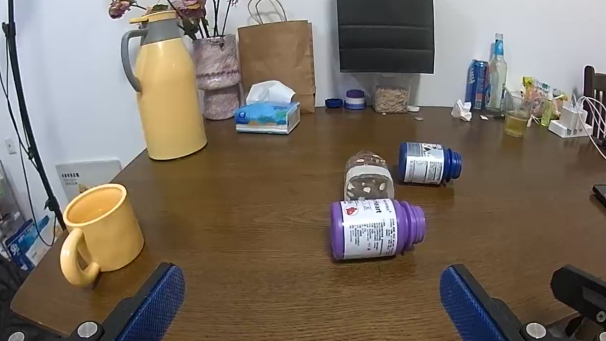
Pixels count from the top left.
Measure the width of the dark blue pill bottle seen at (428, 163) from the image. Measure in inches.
2.5

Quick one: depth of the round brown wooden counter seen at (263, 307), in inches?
10.8

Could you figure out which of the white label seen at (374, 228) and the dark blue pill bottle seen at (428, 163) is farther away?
dark blue pill bottle

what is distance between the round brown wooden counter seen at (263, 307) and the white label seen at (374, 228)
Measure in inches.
5.3

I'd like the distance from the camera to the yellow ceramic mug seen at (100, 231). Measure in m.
0.281

